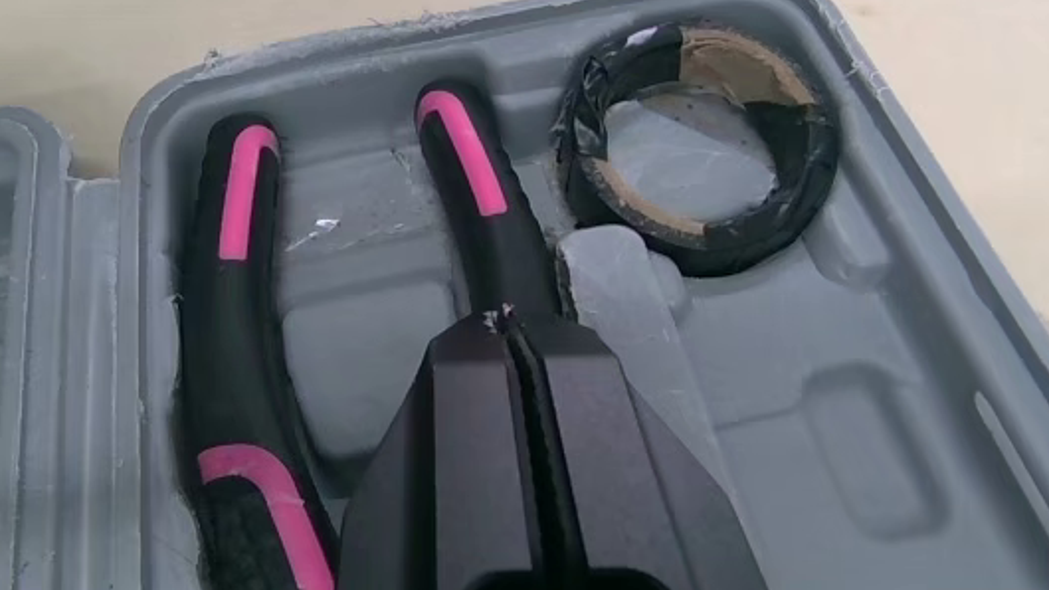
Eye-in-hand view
What width must the gripper clear to close on the black tape roll at pixel (x=693, y=153) (mm)? Tell me briefly.

Edge to edge, the black tape roll at pixel (x=693, y=153) spans 44 mm.

The black tape roll at pixel (x=693, y=153) — depth (mm)? Tell me briefly.

Looking through the camera, the black tape roll at pixel (x=693, y=153) is about 130 mm away.

